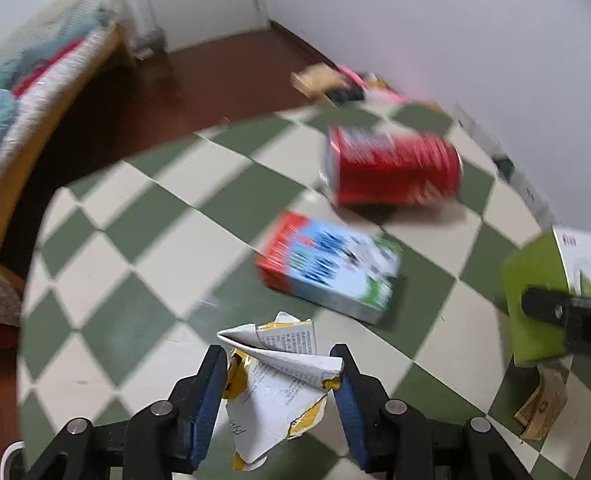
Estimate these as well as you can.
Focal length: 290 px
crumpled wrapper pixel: (274, 380)
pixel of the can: (394, 173)
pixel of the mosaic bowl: Not found
